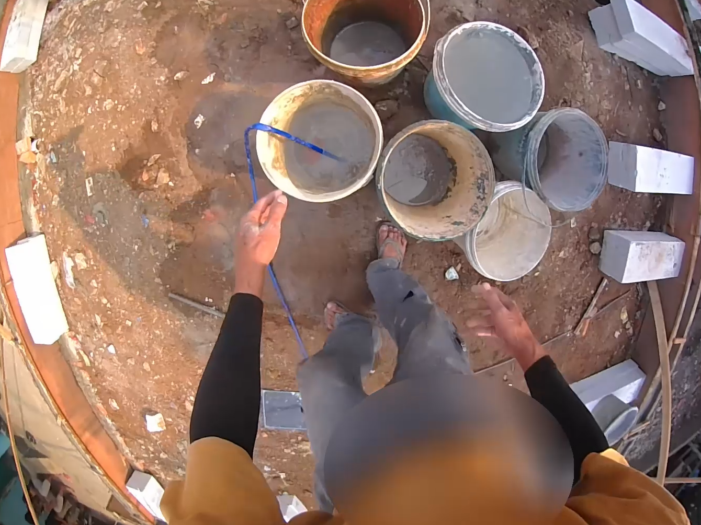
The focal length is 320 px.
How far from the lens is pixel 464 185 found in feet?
3.018

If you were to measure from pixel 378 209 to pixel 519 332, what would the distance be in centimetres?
73.0

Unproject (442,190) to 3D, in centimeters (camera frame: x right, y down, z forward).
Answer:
(32.0, -25.0, 106.1)

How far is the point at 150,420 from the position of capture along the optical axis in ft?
4.400

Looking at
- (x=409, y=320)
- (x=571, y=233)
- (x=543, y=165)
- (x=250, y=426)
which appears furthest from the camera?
(x=571, y=233)

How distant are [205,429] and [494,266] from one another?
96.9cm

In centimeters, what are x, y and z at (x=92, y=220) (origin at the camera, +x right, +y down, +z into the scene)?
(-113.5, -19.4, 107.4)

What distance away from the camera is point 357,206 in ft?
3.674

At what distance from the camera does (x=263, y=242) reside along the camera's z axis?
46.0cm

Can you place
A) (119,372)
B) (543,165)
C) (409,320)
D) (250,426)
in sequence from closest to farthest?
(250,426), (409,320), (543,165), (119,372)

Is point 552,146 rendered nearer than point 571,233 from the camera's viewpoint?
Yes

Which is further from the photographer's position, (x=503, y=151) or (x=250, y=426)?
(x=503, y=151)

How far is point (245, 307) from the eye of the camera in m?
0.425

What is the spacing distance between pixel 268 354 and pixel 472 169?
3.482ft

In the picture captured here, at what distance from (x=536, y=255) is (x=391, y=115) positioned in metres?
0.651

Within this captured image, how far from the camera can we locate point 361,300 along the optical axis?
46.35 inches

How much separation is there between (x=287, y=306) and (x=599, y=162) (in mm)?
1205

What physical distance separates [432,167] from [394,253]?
0.330 m

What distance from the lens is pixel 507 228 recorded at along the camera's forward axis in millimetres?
1067

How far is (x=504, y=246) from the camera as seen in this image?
1051 millimetres

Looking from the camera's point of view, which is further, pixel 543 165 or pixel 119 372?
pixel 119 372

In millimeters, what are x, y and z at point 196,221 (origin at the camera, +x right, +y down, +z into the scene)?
(-586, -159, 1118)

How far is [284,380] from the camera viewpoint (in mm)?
1314
